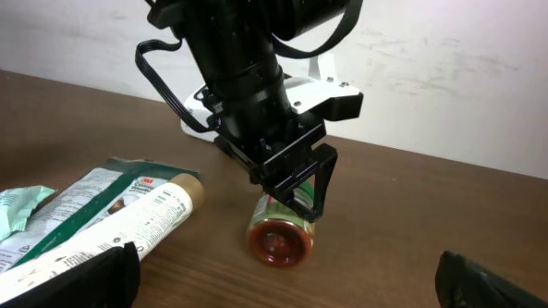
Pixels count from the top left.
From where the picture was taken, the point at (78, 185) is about 37.8 cm away.
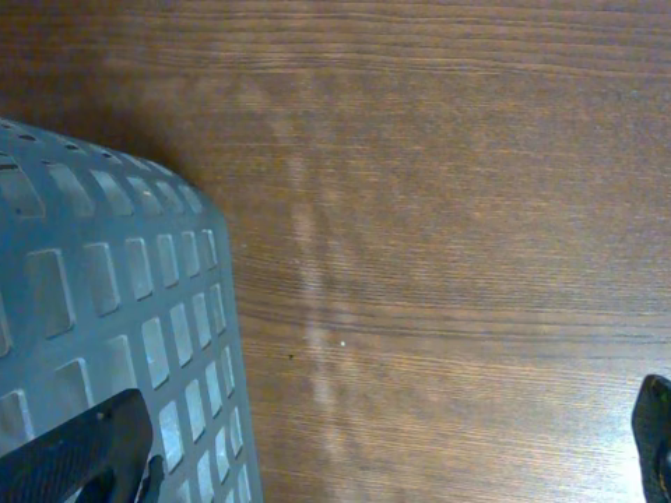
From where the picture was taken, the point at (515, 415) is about 28.2 cm away.
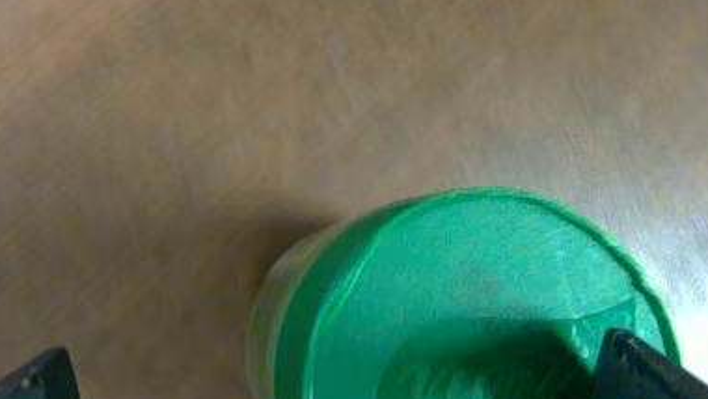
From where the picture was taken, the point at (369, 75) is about 18.9 cm away.
